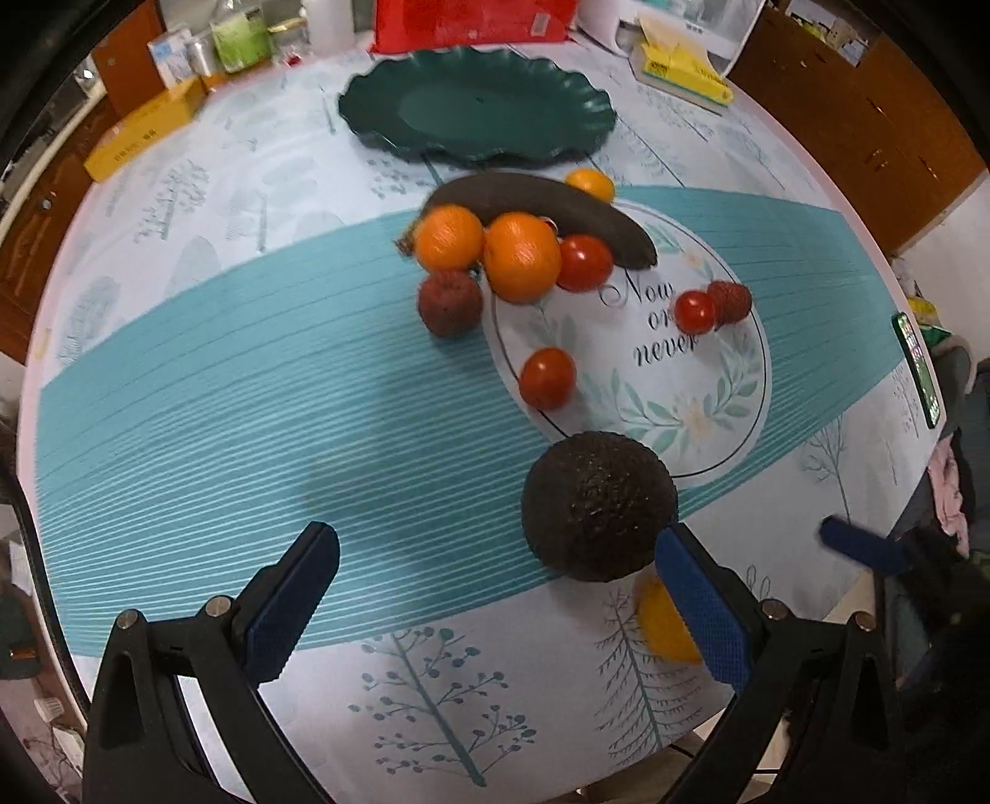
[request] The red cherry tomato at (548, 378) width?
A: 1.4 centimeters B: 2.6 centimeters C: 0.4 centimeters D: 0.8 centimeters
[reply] B
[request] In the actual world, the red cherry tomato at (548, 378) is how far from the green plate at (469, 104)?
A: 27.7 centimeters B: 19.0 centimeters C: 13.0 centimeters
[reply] A
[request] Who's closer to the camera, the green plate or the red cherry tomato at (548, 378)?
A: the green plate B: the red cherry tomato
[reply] B
